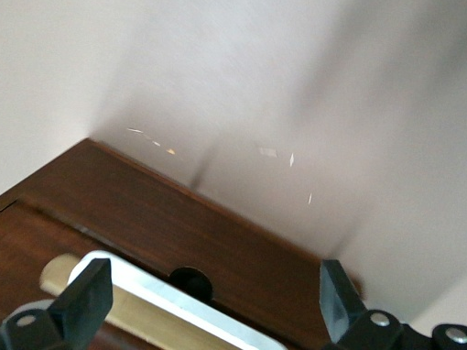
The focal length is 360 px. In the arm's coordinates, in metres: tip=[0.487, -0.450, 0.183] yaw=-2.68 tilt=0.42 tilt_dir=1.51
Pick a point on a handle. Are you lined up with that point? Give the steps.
Handle: pixel (173, 309)
Where the gripper would land: (273, 112)
Offset right in the picture ≈ -0.043 m
Offset up in the picture ≈ -0.078 m
Picture right, in the arm's axes = (cos(yaw), sin(yaw)) = (cos(-2.68), sin(-2.68)) = (-0.895, -0.445)
Picture up, in the arm's axes = (-sin(yaw), cos(yaw)) = (0.445, -0.895)
Move = offset right · picture right + offset up · picture up = -0.043 · (-0.895, -0.445) + (-0.078) · (0.445, -0.895) = (0.004, 0.089) m
Target = tip + move = (0.487, -0.450) + (0.004, 0.089) = (0.491, -0.361) m
Distance to move = √(0.004² + 0.089²) = 0.089 m
Lined up (within 0.02 m)? 0.089 ≥ 0.02, so no
